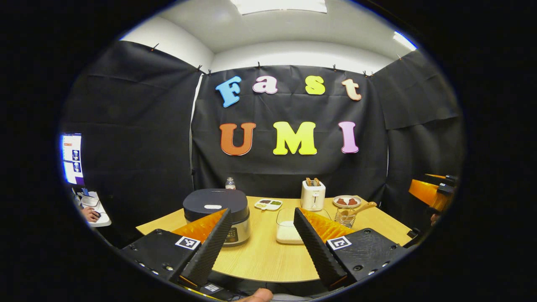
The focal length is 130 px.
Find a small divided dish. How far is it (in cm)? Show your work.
Position in the image: (268, 204)
Opposite edges: (254, 204), (281, 205)
Size in the image = √((281 - 254)² + (205 - 204)²) = 27 px
Real size ≈ 15.5 cm
Depth = focal length · real size / size in the image = 130 · 15.5 / 27 = 74.6 cm
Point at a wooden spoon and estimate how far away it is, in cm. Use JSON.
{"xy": [362, 208], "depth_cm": 33.6}
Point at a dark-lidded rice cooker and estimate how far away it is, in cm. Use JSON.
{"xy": [216, 199], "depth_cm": 39.5}
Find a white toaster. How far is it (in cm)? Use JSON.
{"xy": [313, 194], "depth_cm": 61.7}
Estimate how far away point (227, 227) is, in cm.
11.7
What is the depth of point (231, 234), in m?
0.303
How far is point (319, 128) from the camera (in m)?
0.959
